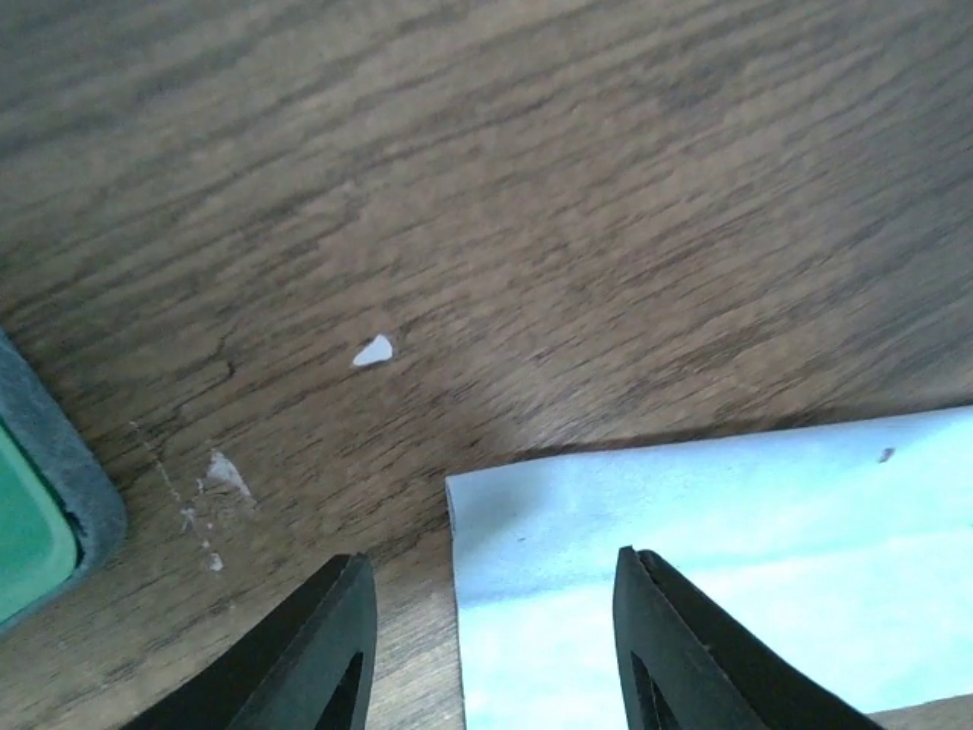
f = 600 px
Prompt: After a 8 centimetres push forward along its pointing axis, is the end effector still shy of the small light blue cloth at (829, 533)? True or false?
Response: False.

